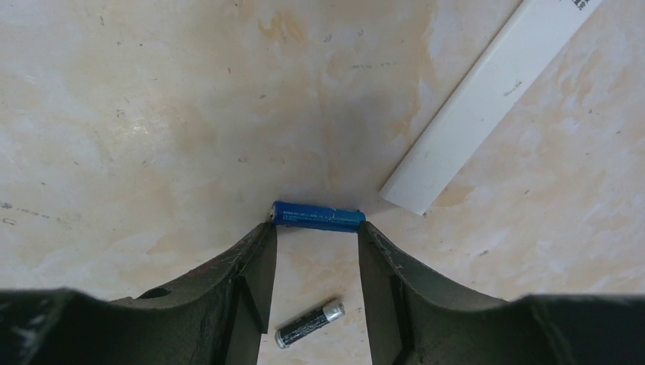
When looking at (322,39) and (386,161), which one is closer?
(322,39)

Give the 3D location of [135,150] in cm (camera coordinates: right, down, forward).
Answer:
(-6.8, -1.3, 11.9)

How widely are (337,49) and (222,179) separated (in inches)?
2.62

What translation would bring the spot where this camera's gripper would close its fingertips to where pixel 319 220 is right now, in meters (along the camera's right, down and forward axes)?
(0.002, -0.005, -0.004)

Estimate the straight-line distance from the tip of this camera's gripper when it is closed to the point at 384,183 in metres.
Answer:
0.039

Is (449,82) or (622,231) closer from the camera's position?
(449,82)

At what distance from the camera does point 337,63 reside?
0.119m

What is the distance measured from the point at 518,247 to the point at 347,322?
0.116 m

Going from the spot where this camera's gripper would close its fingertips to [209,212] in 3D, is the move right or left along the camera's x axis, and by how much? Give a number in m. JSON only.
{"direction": "left", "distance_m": 0.044}

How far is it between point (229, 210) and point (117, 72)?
6.5cm

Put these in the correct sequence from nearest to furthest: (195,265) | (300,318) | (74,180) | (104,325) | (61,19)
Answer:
(104,325) < (61,19) < (74,180) < (195,265) < (300,318)

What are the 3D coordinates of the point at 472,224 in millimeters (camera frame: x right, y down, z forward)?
(83, 22, 182)

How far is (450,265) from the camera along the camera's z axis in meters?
0.197

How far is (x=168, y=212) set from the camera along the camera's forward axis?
13.5 centimetres

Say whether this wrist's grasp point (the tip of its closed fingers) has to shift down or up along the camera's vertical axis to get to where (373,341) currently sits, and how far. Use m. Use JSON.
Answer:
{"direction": "down", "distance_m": 0.032}

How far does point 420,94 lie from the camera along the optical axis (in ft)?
0.437

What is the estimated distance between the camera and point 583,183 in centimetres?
18.6

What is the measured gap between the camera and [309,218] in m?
0.144

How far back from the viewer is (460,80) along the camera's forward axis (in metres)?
0.133

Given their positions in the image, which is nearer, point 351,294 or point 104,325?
point 104,325

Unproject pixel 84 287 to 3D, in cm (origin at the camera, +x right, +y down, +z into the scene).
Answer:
(-10.6, 4.5, 14.4)

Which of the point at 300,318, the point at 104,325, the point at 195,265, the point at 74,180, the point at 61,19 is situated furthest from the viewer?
the point at 300,318

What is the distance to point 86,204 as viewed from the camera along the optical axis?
4.90 inches

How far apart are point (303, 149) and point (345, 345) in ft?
0.483

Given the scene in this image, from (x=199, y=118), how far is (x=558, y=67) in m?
0.151

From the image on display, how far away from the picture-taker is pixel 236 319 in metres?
0.086

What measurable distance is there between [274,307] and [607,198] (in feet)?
0.689
